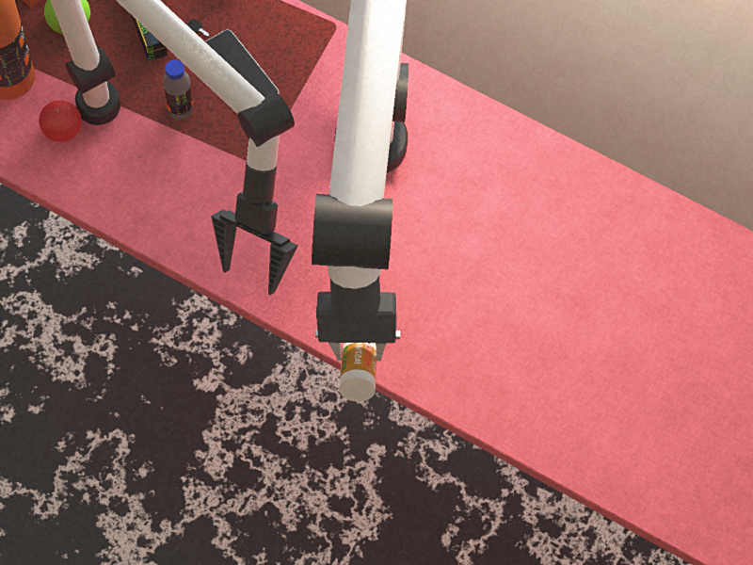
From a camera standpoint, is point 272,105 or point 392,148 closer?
point 272,105

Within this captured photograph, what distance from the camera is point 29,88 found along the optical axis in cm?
272.7

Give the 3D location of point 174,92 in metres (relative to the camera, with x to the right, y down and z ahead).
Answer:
(-0.329, -0.309, 2.642)

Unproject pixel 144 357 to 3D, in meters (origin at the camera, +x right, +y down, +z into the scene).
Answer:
(-0.481, 0.155, 3.357)

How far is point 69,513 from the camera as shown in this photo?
321.3 cm

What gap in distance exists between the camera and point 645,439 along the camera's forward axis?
2519 millimetres

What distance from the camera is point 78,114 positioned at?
2665mm

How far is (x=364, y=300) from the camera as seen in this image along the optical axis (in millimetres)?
2165

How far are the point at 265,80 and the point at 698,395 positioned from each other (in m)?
0.891

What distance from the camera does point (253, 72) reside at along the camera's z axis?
9.034 ft

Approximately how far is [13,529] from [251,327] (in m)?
0.634

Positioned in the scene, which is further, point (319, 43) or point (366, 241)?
point (319, 43)

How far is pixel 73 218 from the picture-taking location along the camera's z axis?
8.672 feet

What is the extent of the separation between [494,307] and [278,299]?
347mm

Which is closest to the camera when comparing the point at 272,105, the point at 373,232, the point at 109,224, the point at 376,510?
the point at 373,232

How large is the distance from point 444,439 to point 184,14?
1.045 meters

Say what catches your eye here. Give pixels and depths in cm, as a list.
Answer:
- bottle [358, 371]: 224.6 cm

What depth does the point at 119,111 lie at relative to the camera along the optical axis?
8.906 ft
